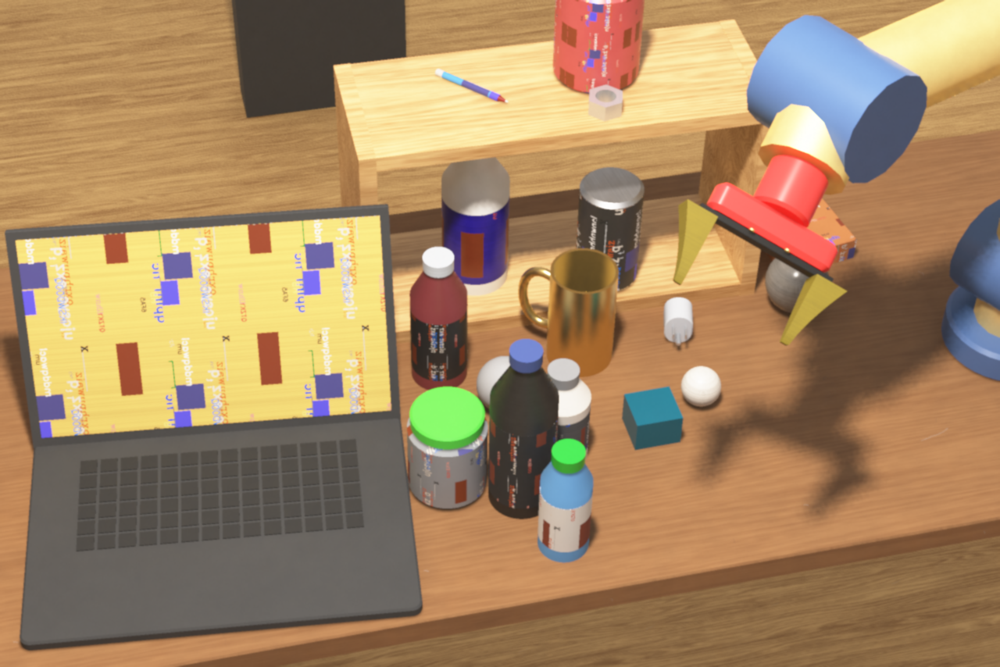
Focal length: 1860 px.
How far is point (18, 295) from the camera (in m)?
1.733
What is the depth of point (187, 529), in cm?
171.5
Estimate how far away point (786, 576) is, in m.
2.789
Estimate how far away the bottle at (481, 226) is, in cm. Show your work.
Real size ≈ 6.8 cm
Edge pixels: (441, 226), (508, 226)
Size in the image = 508 − 441 = 67 px
Depth = focal length × real size ÷ size in the image = 1860 × 6.8 ÷ 67 = 188.8 cm
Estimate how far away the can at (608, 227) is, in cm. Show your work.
Real size ≈ 6.4 cm
Edge pixels: (577, 225), (640, 231)
Size in the image = √((640 − 577)² + (231 − 225)²) = 63 px
Depth = focal length × real size ÷ size in the image = 1860 × 6.4 ÷ 63 = 189.0 cm
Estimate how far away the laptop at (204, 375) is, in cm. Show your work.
Real size ≈ 38.5 cm
Edge pixels: (194, 217), (222, 633)
Size in the image = √((222 − 194)² + (633 − 217)²) = 417 px
Depth = focal length × real size ÷ size in the image = 1860 × 38.5 ÷ 417 = 171.7 cm
